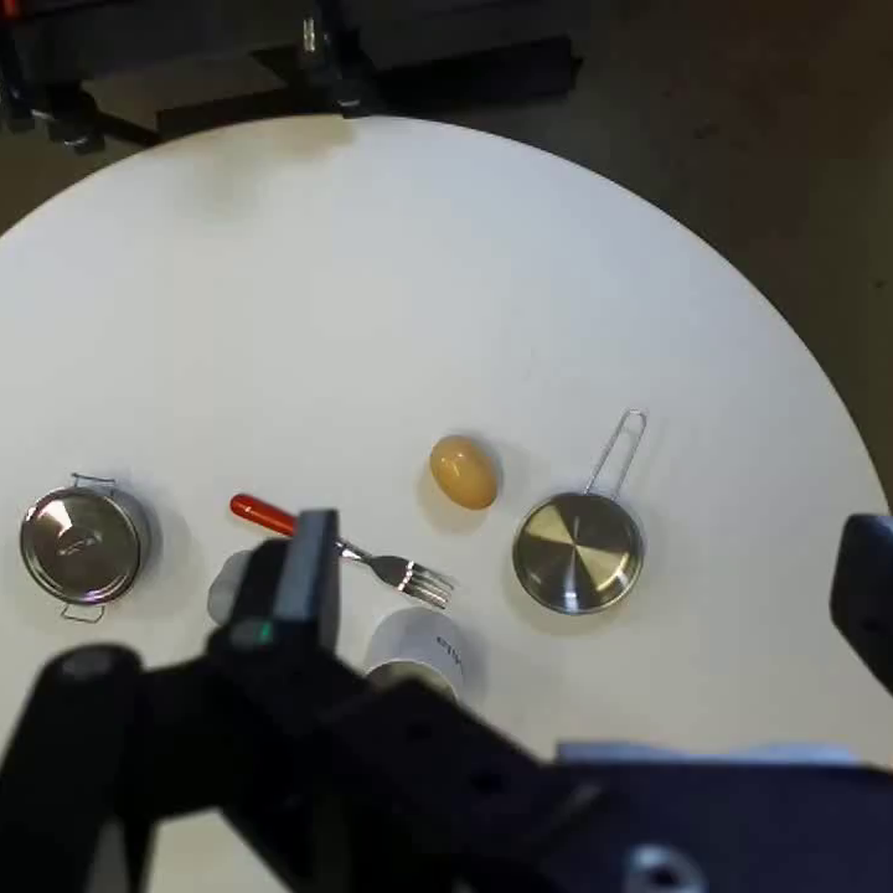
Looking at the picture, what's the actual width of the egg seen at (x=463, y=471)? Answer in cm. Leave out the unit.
6.1
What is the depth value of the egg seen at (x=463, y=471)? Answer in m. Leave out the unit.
0.675
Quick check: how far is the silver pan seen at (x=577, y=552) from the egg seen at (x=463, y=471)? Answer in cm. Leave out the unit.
11.1
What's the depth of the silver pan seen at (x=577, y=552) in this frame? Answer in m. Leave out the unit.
0.698
